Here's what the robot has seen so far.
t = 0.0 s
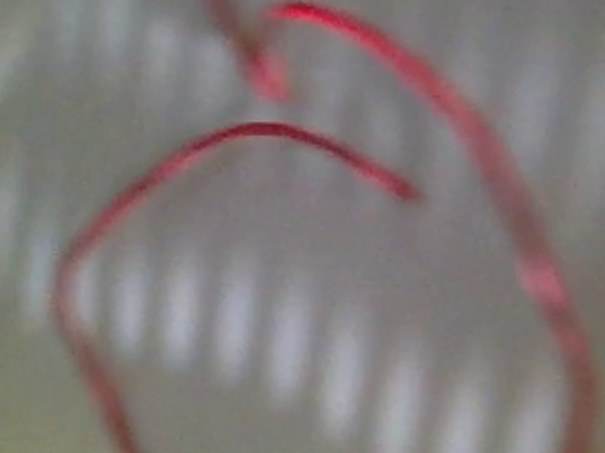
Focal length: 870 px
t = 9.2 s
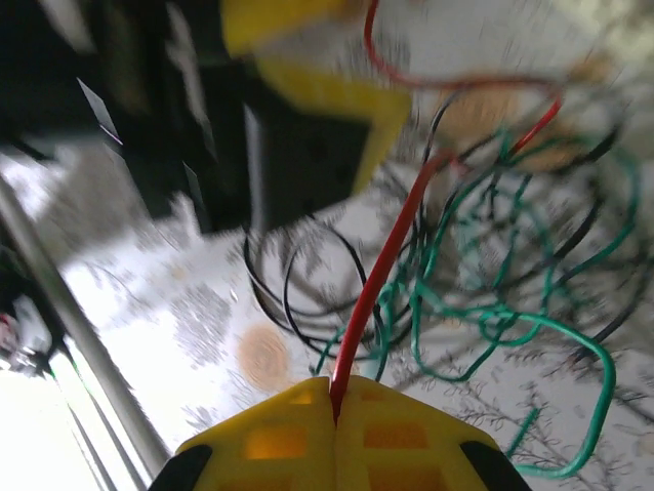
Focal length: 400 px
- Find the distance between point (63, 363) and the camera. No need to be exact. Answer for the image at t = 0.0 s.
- about 25 centimeters
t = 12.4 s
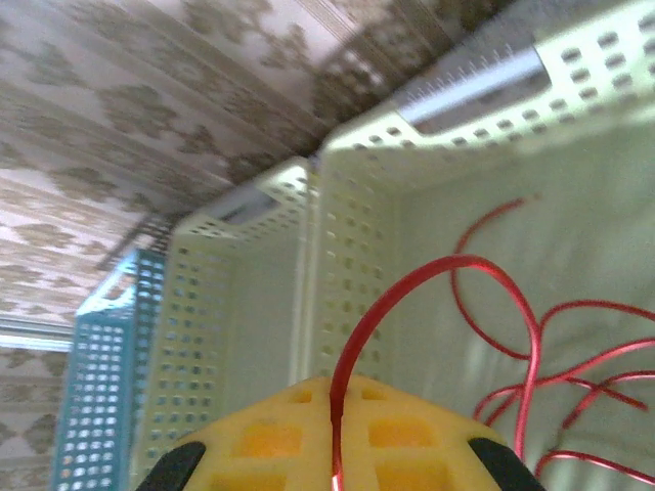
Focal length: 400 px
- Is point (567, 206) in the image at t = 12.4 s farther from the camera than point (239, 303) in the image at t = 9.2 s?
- nope
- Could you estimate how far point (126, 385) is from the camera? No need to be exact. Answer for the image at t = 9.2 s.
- about 32 centimeters
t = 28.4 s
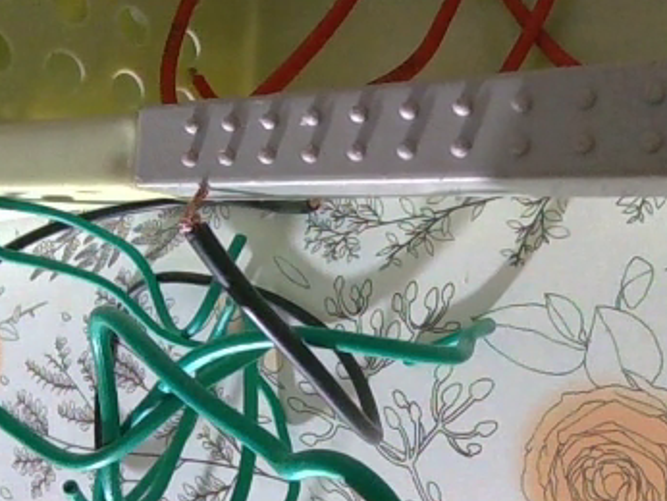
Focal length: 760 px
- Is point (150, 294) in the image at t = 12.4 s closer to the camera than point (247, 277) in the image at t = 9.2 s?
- nope
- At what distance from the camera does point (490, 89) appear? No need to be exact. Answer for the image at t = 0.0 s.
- about 21 centimeters
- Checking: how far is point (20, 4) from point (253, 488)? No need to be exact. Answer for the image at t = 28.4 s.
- about 12 centimeters
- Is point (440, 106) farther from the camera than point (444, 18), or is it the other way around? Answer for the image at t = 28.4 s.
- point (444, 18)
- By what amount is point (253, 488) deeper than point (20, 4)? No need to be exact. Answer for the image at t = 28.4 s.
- about 4 centimeters
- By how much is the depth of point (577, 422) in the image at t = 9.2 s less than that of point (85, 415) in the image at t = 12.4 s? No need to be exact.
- 35 centimeters
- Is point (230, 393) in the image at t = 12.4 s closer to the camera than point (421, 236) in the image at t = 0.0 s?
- nope
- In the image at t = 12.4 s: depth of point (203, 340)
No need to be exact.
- about 41 centimeters
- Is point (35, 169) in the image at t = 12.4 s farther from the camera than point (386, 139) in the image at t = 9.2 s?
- yep
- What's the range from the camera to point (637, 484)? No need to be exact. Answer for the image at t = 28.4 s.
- about 14 centimeters
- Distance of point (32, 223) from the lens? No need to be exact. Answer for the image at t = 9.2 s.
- about 39 centimeters
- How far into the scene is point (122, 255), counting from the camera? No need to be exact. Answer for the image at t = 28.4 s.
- about 23 centimeters
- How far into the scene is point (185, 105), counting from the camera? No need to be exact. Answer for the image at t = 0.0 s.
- about 24 centimeters
